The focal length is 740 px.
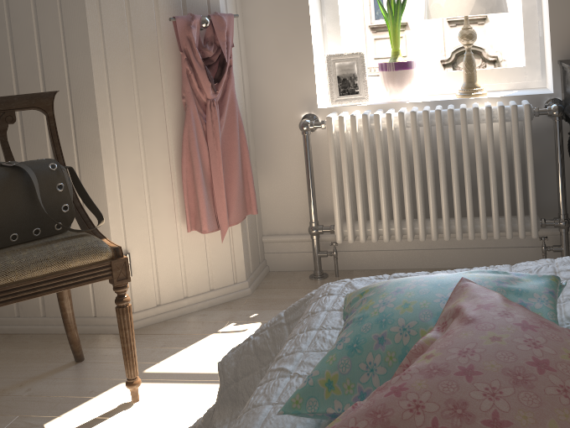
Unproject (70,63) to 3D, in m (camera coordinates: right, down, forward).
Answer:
(-0.75, -0.53, 2.58)

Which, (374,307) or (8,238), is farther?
(8,238)

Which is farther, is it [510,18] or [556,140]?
[510,18]

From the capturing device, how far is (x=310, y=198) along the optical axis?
10.1 feet

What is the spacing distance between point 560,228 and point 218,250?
1.32 metres

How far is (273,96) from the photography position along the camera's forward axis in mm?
3103

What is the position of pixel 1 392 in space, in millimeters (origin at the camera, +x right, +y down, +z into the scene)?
(-864, 533, 2414)

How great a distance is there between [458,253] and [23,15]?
1.91 m

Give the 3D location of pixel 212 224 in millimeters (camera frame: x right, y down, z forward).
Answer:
(-270, 36, 2823)

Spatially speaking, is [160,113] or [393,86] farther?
[393,86]

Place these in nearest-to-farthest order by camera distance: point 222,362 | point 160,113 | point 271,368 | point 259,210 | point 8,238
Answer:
1. point 271,368
2. point 222,362
3. point 8,238
4. point 160,113
5. point 259,210

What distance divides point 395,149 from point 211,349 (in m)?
1.03

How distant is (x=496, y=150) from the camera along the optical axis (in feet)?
9.64

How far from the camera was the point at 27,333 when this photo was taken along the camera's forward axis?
2869 millimetres

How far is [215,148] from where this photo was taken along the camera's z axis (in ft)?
9.17

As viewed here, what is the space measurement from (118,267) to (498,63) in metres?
1.84

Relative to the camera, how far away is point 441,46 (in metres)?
3.13

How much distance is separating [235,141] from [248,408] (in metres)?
1.84

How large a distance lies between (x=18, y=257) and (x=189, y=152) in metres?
0.84

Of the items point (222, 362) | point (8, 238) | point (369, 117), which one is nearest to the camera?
point (222, 362)

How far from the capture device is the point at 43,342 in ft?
9.08

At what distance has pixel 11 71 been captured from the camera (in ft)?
8.68

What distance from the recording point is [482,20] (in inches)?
120
